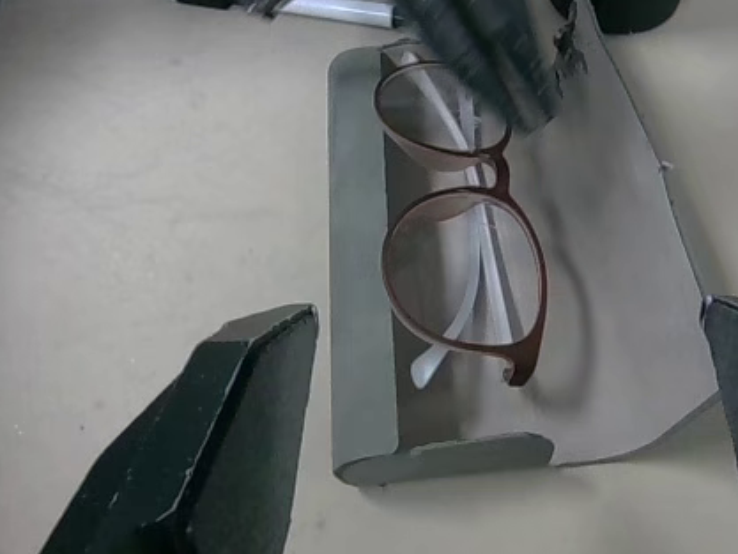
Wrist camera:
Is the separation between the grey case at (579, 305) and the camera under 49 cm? Yes.
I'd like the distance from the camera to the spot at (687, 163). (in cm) 23.1
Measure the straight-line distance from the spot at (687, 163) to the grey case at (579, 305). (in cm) 7.1
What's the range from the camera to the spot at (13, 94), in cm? 28.3
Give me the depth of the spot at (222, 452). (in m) 0.069
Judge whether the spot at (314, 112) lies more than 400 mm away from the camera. No.
